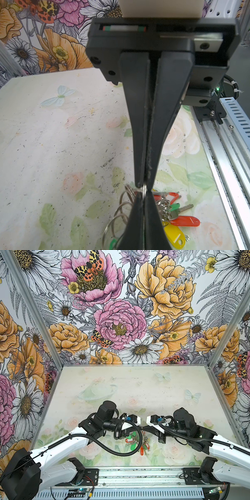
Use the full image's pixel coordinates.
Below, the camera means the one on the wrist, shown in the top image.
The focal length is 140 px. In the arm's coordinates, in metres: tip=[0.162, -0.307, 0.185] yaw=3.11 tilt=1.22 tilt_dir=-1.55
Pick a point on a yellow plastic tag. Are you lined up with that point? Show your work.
Yellow plastic tag: pixel (174, 235)
Spot straight below the gripper: (158, 235)
Gap right in the picture ≈ 0.025 m
Gap up in the picture ≈ -0.001 m
Picture right, in the arm's axes = (cos(yaw), sin(yaw)) = (cos(3.11), sin(3.11)) = (-1.000, 0.032)
Picture up, in the arm's axes = (-sin(yaw), cos(yaw)) = (-0.032, -1.000)
Move = gap right × picture right + gap up × picture up = 0.025 × (-1.000, 0.032) + (-0.001) × (-0.032, -1.000) = (-0.025, 0.002) m
Goal = tip + move = (0.162, -0.307) + (-0.025, 0.002) = (0.137, -0.305) m
Length of the move = √((-0.025)² + 0.002²) = 0.025 m
Lined up (within 0.02 m)? 0.025 ≥ 0.02, so no
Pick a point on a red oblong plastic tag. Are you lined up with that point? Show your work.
Red oblong plastic tag: pixel (184, 222)
Spot straight below the gripper: (158, 235)
Gap right in the picture ≈ 0.043 m
Gap up in the picture ≈ 0.014 m
Picture right, in the arm's axes = (cos(yaw), sin(yaw)) = (cos(3.11), sin(3.11)) = (-1.000, 0.032)
Picture up, in the arm's axes = (-sin(yaw), cos(yaw)) = (-0.032, -1.000)
Move = gap right × picture right + gap up × picture up = 0.043 × (-1.000, 0.032) + 0.014 × (-0.032, -1.000) = (-0.043, -0.013) m
Goal = tip + move = (0.162, -0.307) + (-0.043, -0.013) = (0.119, -0.320) m
Length of the move = √((-0.043)² + (-0.013)²) = 0.045 m
Lined up (within 0.02 m)? 0.045 ≥ 0.02, so no
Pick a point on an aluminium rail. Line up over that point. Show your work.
Aluminium rail: pixel (231, 164)
Spot straight below the gripper: (158, 235)
Gap right in the picture ≈ 0.158 m
Gap up in the picture ≈ 0.107 m
Picture right, in the arm's axes = (cos(yaw), sin(yaw)) = (cos(3.11), sin(3.11)) = (-1.000, 0.032)
Picture up, in the arm's axes = (-sin(yaw), cos(yaw)) = (-0.032, -1.000)
Move = gap right × picture right + gap up × picture up = 0.158 × (-1.000, 0.032) + 0.107 × (-0.032, -1.000) = (-0.161, -0.102) m
Goal = tip + move = (0.162, -0.307) + (-0.161, -0.102) = (0.001, -0.409) m
Length of the move = √((-0.161)² + (-0.102)²) = 0.191 m
Lined up before moving (within 0.02 m)? 0.191 ≥ 0.02, so no
